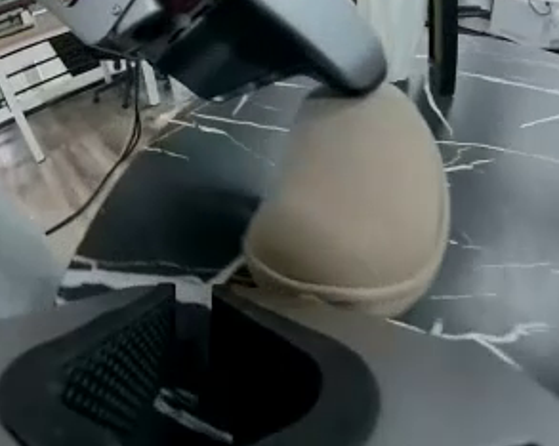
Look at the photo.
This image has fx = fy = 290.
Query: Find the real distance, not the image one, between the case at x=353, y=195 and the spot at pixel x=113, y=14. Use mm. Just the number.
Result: 134
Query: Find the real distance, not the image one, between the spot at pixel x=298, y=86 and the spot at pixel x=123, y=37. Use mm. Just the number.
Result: 215
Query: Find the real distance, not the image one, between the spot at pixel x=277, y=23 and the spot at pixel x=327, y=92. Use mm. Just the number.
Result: 43
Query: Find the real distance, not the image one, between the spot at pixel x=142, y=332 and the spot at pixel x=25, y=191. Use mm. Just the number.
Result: 1734
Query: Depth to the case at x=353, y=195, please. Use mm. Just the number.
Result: 107
